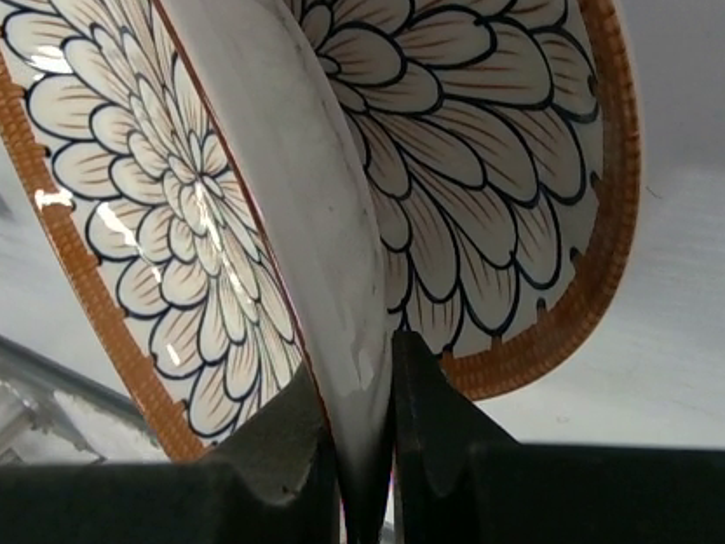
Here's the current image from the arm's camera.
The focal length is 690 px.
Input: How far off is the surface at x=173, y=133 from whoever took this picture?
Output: 21.0 cm
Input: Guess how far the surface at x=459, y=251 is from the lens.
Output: 18.0 cm
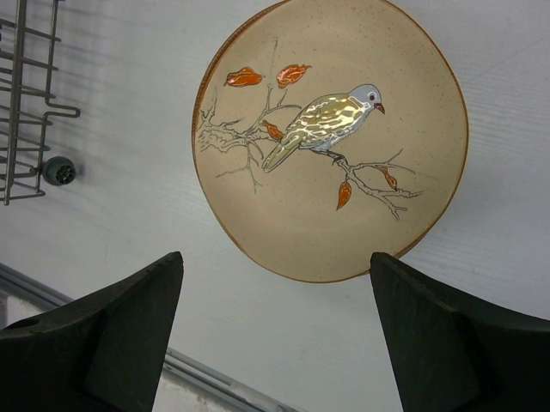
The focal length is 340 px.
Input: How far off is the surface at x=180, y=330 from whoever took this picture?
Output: 39.4 cm
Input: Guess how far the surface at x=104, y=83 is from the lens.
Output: 37.5 cm
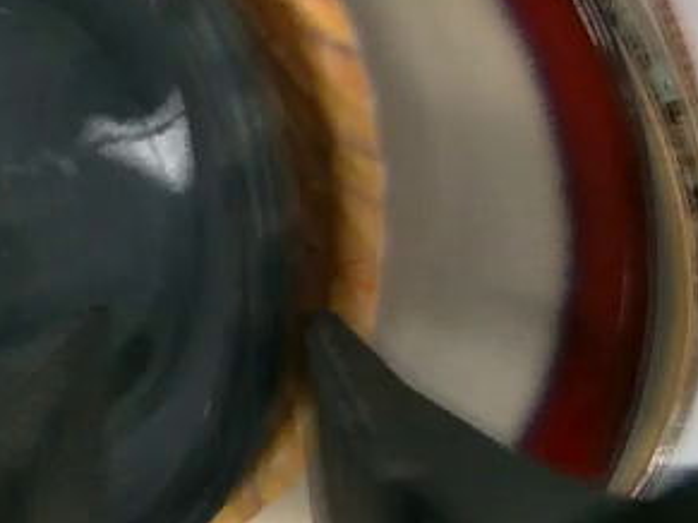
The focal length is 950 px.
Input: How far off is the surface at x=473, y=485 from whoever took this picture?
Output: 8.3 cm
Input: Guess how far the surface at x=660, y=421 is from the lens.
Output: 19.2 cm
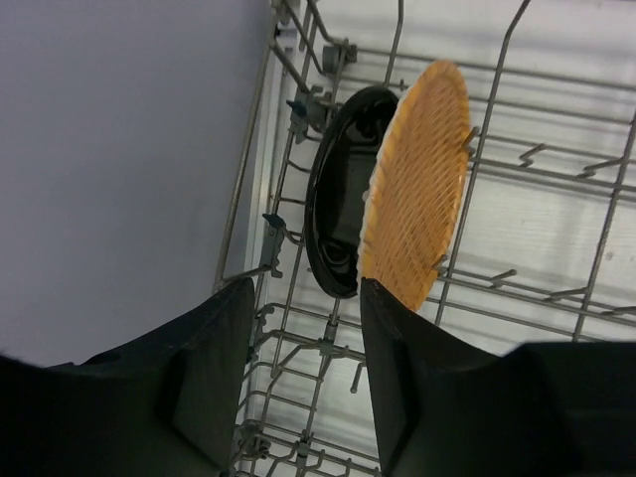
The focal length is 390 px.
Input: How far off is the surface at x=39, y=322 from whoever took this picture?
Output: 18.8 cm
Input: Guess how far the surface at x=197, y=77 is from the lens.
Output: 28.0 cm
